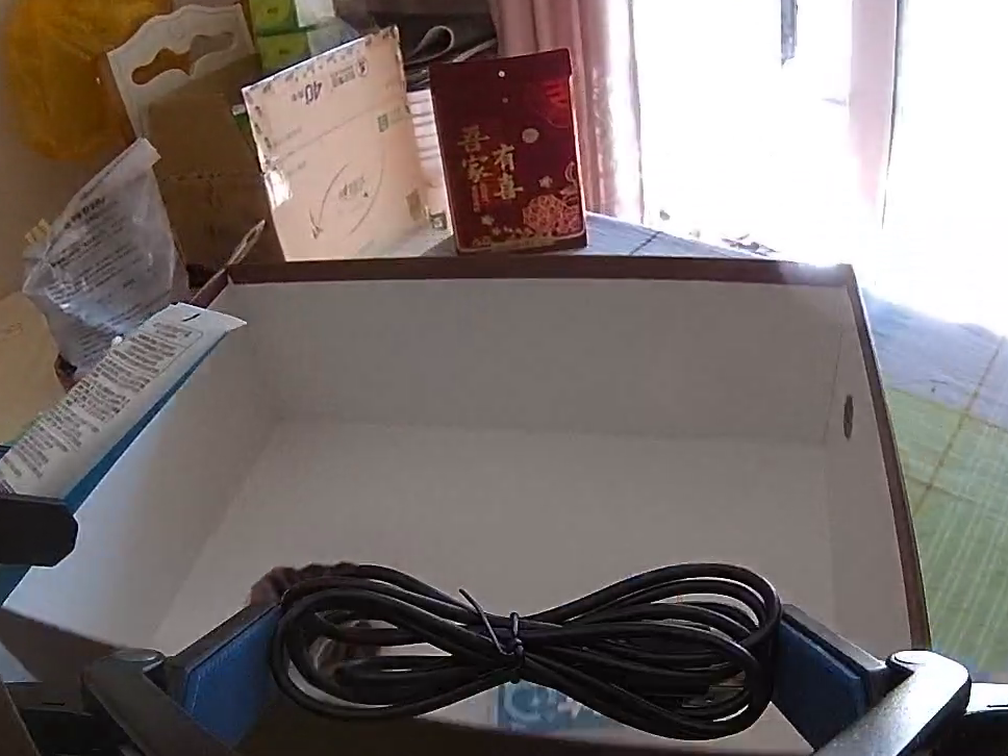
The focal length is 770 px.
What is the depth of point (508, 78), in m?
0.484
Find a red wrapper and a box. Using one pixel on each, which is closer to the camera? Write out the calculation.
Red wrapper: at (500, 112), depth ≈ 50.1 cm
Box: at (523, 432), depth ≈ 42.1 cm
Compare the depths: 42.1 < 50.1
Closer to the camera: box
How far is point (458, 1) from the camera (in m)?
1.501
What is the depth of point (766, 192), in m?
1.747
